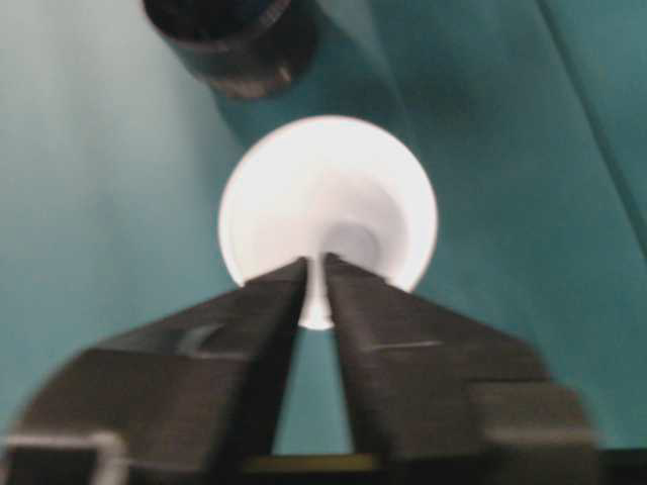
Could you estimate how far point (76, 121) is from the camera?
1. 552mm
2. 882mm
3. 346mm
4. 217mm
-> 3. 346mm
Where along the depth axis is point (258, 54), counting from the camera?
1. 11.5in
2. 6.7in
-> 1. 11.5in
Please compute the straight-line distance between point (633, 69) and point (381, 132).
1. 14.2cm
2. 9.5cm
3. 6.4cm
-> 1. 14.2cm
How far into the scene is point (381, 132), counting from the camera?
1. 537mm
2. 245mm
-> 2. 245mm
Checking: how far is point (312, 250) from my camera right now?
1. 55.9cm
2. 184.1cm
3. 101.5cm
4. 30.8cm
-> 4. 30.8cm
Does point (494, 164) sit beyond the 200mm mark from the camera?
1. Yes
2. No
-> 1. Yes
